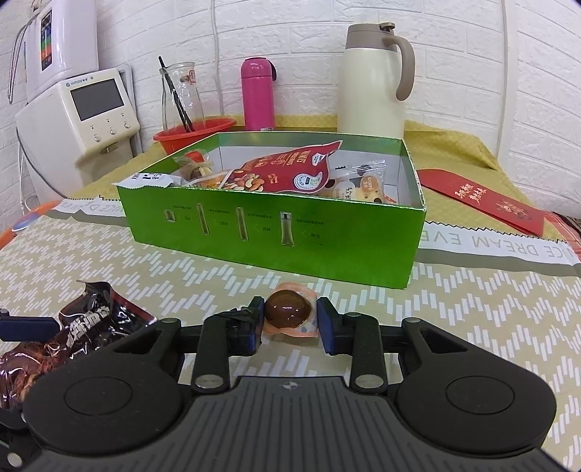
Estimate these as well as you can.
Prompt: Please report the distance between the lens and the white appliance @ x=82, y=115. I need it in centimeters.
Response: 48.1 cm

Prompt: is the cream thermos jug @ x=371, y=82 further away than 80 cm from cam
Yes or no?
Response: no

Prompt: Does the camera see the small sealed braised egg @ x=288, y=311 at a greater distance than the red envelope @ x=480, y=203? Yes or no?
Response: no

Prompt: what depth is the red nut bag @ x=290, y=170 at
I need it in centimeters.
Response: 24.3 cm

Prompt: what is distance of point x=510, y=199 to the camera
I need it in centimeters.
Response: 32.2 cm

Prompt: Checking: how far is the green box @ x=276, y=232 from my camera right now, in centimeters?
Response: 20.2 cm

